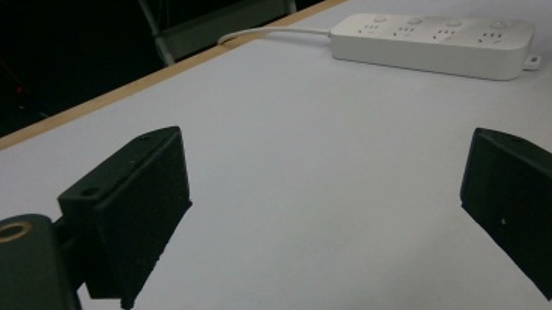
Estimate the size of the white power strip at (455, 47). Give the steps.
Real span ≈ 19.9 cm
Opposite edges: (331, 42), (528, 50)
Apparent span = √((528 − 331)² + (50 − 42)²) = 197 px
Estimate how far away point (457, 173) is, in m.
0.229
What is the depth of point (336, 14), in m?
0.536
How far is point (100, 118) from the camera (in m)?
0.416
